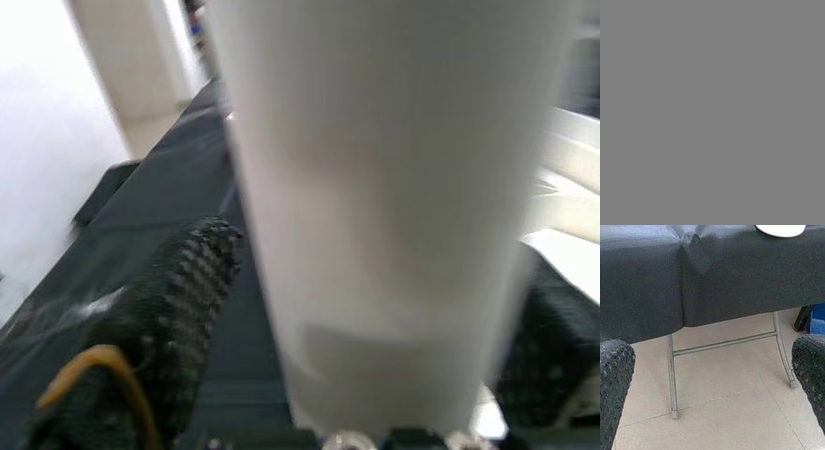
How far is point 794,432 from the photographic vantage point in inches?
34.94

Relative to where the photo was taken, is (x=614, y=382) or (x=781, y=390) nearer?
(x=614, y=382)

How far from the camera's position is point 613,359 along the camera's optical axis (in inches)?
3.14

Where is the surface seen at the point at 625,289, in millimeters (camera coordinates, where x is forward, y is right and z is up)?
(248, -86, 48)

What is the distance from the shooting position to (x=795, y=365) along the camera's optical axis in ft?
0.336

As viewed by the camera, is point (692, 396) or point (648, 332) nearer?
point (648, 332)

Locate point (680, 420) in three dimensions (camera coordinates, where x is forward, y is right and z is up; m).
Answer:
(0.875, -0.110, -0.278)

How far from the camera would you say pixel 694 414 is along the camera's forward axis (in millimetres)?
895

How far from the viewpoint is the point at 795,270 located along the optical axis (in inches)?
11.32

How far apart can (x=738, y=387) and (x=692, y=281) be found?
76.9 centimetres

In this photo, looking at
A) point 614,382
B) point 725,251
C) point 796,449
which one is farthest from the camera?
point 796,449

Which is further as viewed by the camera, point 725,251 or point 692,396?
point 692,396

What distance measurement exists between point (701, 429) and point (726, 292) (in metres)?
0.684

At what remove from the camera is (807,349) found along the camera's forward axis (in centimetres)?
9.4

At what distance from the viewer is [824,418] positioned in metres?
0.085

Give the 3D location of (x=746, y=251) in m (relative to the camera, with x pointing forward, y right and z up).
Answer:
(0.254, 0.033, 0.086)

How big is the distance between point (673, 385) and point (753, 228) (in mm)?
673

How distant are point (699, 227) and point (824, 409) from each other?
0.219 meters

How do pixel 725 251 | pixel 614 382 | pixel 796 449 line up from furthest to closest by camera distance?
pixel 796 449, pixel 725 251, pixel 614 382

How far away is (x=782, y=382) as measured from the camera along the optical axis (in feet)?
3.314

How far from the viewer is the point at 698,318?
0.950 ft

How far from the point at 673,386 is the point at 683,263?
65.4 centimetres

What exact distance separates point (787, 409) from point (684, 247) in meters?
0.827
